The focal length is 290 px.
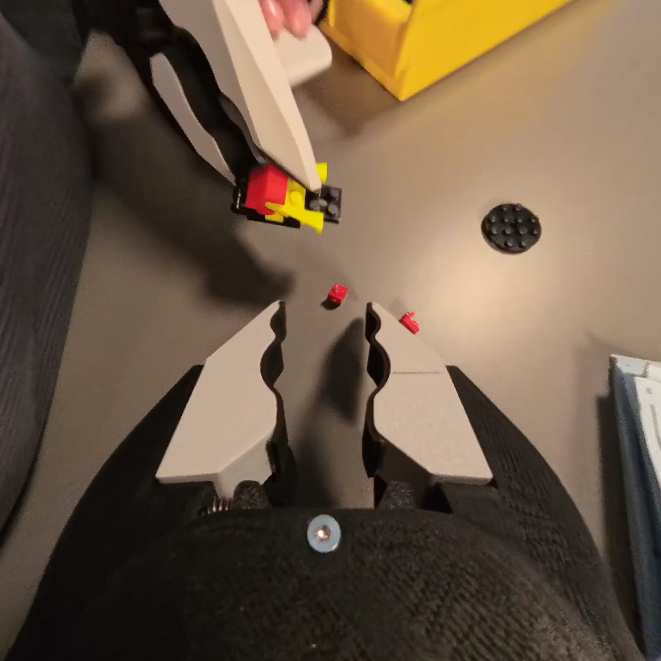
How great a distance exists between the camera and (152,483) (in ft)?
0.200

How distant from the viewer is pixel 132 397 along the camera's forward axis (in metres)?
0.150

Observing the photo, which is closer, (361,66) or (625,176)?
(625,176)

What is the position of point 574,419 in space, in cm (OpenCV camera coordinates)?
(12.1, 4.4, 14.7)

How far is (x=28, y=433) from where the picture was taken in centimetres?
13.4

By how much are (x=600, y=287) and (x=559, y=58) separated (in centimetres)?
18.2

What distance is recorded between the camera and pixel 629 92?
0.208m

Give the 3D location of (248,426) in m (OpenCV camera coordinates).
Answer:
(-0.021, 0.024, 0.073)

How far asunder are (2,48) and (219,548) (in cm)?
22.8

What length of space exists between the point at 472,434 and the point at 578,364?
0.413 ft

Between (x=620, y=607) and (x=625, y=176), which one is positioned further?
(x=625, y=176)

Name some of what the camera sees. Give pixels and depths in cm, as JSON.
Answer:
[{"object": "yellow bin", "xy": [430, 39], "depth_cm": 17.4}, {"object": "booklet", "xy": [649, 454], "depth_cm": 12.7}, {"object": "black round studded plate", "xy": [510, 227], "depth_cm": 17.2}]

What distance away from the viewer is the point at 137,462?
65 millimetres

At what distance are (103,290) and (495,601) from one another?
0.208 m

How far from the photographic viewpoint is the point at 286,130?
10.7cm

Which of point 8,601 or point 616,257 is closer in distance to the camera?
point 8,601

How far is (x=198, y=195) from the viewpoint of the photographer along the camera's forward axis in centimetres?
18.5

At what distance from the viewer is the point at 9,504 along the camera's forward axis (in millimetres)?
127
